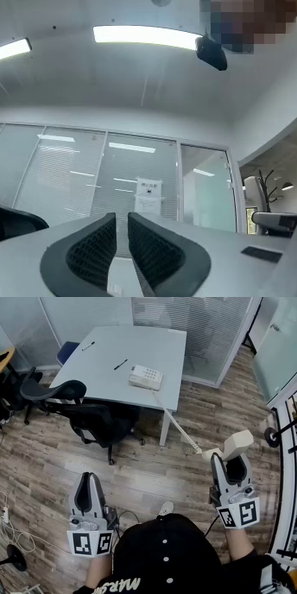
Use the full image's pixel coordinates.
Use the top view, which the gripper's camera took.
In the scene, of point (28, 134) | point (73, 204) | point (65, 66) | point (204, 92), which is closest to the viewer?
point (73, 204)

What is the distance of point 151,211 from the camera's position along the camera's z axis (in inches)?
57.78

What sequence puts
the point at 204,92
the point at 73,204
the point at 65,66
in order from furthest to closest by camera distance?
1. the point at 204,92
2. the point at 65,66
3. the point at 73,204

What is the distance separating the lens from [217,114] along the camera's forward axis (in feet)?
8.183

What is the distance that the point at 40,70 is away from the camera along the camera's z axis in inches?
75.79

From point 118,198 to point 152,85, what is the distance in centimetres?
213.4

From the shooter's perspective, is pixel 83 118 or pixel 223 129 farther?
pixel 223 129

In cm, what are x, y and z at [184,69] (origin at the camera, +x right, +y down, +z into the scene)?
(68.4, -141.0, 216.7)

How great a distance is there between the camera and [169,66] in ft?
7.009

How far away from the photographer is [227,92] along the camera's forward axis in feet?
8.153

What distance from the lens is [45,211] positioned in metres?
1.190

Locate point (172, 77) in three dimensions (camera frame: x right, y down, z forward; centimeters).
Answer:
(47.9, -131.9, 232.1)

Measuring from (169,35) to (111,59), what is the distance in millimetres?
1260

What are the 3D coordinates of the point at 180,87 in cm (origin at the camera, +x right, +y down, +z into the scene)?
(66.9, -120.2, 248.8)

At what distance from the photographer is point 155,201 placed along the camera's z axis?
5.033 feet

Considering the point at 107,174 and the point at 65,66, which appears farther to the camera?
the point at 65,66

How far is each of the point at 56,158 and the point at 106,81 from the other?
5.784ft

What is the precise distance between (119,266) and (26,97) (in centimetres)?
342.1

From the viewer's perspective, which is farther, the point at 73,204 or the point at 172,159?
the point at 172,159

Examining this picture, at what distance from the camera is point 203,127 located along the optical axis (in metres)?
2.261

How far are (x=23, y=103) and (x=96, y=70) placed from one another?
1.749m

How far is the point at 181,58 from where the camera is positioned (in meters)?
1.998

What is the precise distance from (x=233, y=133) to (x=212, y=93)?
91.0cm
